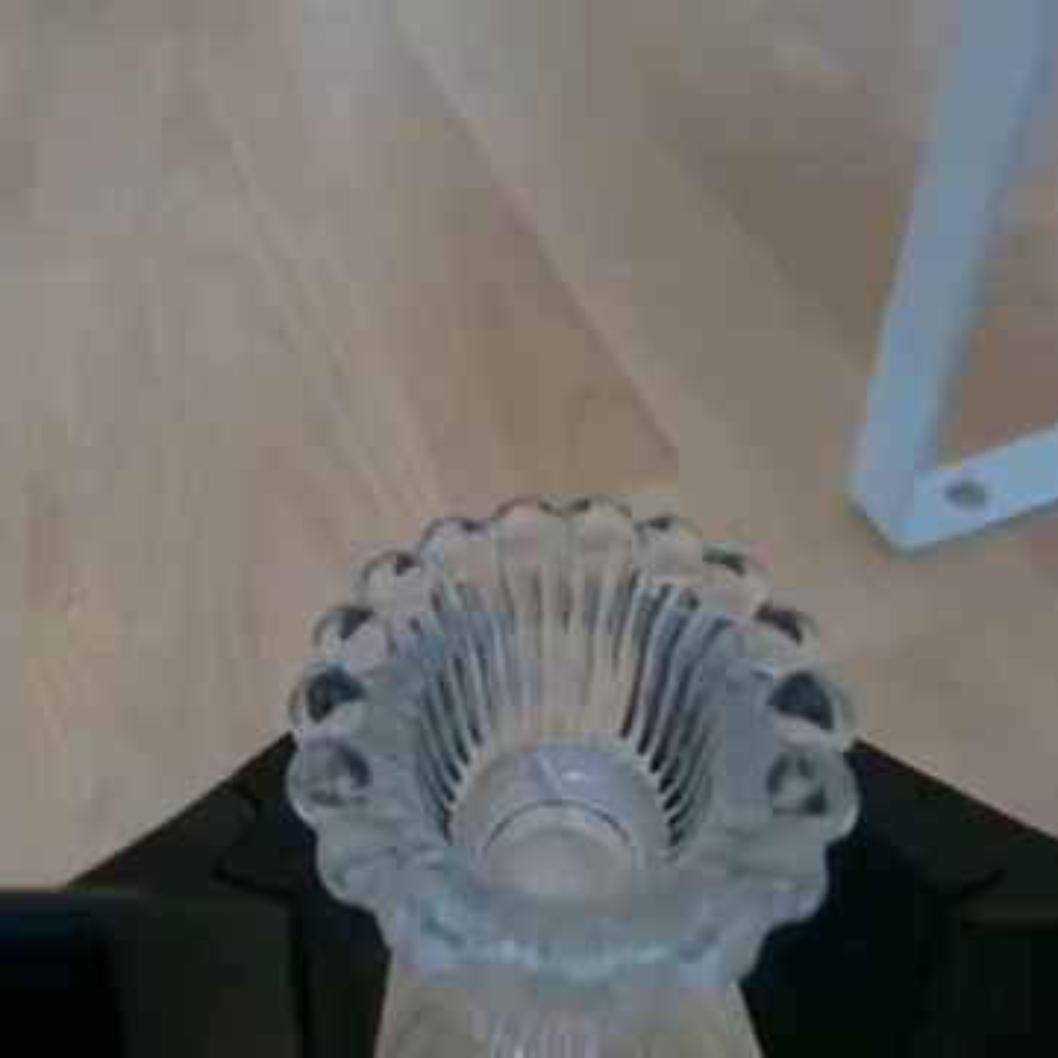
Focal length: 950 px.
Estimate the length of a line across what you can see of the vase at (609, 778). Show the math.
Physical size ≈ 4.1 cm
Opposite edges: (289, 778), (850, 778)
Apparent size = 850 − 289 = 561 px
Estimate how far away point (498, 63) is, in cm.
30.0
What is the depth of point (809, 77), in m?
0.266
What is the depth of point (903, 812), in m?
0.068
